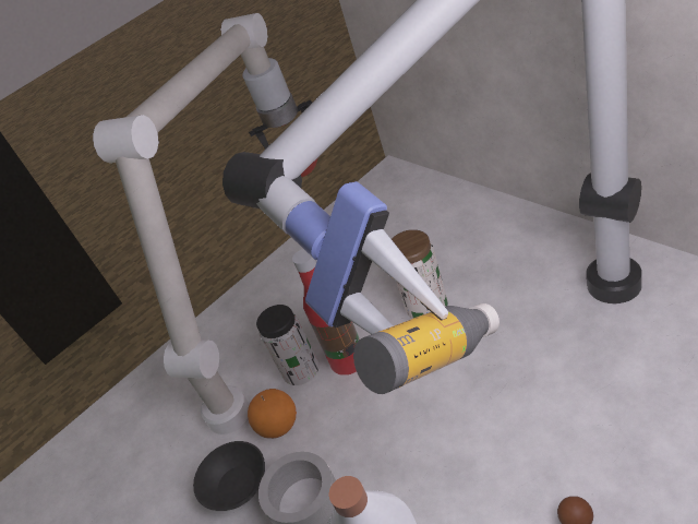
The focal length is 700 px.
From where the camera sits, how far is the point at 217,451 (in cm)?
101.6

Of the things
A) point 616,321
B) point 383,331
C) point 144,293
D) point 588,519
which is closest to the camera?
point 383,331

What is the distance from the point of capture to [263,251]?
261.5cm

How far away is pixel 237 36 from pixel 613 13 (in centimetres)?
59.4

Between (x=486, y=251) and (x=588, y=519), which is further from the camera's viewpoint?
(x=486, y=251)

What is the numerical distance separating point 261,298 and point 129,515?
0.437 meters

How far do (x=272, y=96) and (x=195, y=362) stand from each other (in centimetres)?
51.6

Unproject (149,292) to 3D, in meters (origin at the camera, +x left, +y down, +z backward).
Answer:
(0.760, 0.114, -2.629)

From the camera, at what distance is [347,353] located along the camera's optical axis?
1060mm

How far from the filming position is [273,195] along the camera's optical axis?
712 mm

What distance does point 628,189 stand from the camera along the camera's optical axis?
0.922 m

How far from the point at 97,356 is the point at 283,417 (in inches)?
64.95

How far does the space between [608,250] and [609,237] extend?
1.00 inches

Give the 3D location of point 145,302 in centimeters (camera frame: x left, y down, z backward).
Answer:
(76.5, 15.4, -258.8)

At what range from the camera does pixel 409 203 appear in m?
1.361

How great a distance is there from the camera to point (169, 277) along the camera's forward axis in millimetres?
934

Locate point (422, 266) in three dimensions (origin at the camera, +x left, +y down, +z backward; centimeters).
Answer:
(-11.0, 0.7, -104.4)

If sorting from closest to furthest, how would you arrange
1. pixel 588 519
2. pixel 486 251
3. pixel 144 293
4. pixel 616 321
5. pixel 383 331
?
pixel 383 331, pixel 588 519, pixel 616 321, pixel 486 251, pixel 144 293

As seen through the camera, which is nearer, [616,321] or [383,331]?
[383,331]

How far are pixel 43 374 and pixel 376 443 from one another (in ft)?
6.099

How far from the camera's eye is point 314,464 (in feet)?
3.055

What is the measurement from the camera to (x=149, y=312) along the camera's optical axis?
2.538m
